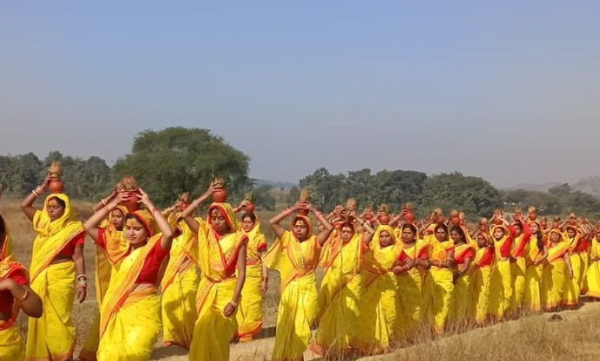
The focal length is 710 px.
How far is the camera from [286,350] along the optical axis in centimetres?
802

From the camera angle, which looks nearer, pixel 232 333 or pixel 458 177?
pixel 232 333

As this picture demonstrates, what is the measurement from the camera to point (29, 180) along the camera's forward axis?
6095 cm

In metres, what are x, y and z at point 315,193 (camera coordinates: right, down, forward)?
(0.21, 0.18, 10.05)

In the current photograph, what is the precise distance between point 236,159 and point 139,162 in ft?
20.3

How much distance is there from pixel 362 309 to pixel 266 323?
3.11 metres

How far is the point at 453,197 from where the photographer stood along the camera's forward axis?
62890 millimetres

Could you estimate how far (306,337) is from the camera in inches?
320

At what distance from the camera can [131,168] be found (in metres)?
40.9

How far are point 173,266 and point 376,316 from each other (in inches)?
117

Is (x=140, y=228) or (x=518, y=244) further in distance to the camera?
(x=518, y=244)

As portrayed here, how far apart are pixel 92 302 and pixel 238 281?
7.21m

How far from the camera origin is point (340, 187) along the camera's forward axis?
7063 centimetres

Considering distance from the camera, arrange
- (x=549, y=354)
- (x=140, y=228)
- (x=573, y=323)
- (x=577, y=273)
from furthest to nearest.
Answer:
(x=577, y=273) → (x=573, y=323) → (x=549, y=354) → (x=140, y=228)

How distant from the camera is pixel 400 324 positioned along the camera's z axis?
1072 cm

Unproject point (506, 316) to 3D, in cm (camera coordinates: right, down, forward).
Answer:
(381, 253, 1339)

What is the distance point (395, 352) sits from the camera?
7.78 metres

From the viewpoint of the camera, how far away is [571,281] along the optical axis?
16.1m

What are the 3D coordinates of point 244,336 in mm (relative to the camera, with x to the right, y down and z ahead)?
(-827, 2305, 10320)

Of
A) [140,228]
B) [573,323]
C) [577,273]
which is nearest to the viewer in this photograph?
[140,228]

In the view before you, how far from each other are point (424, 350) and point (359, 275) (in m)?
2.41

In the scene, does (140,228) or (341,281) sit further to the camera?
(341,281)

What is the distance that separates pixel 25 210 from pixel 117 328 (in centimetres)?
271
